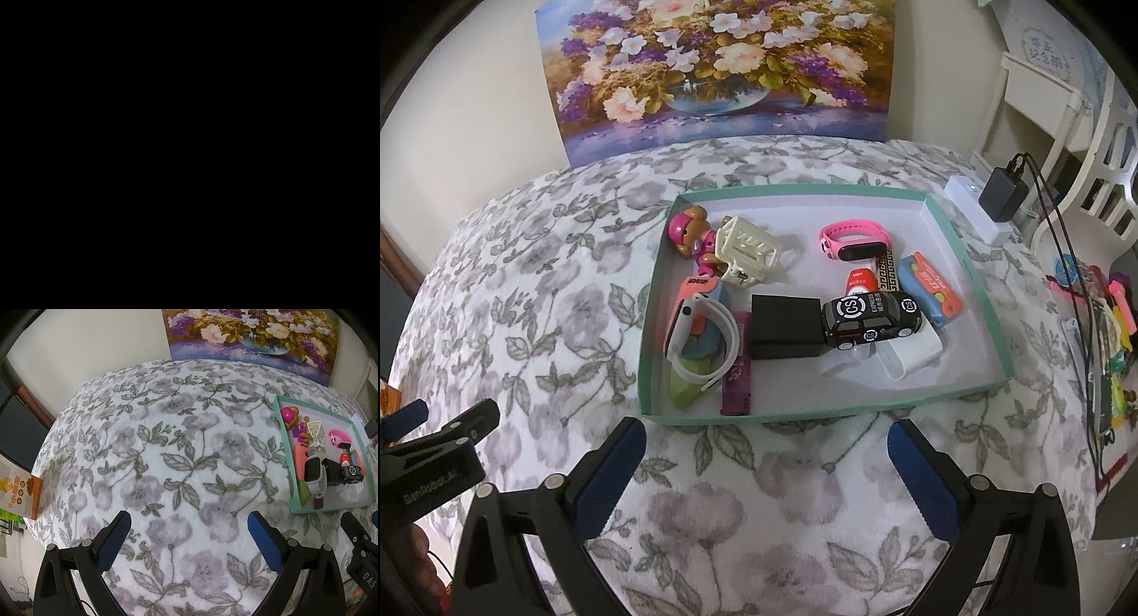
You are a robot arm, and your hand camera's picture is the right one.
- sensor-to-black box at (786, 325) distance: 8 inches
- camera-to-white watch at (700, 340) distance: 8 inches
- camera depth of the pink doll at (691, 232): 10 inches
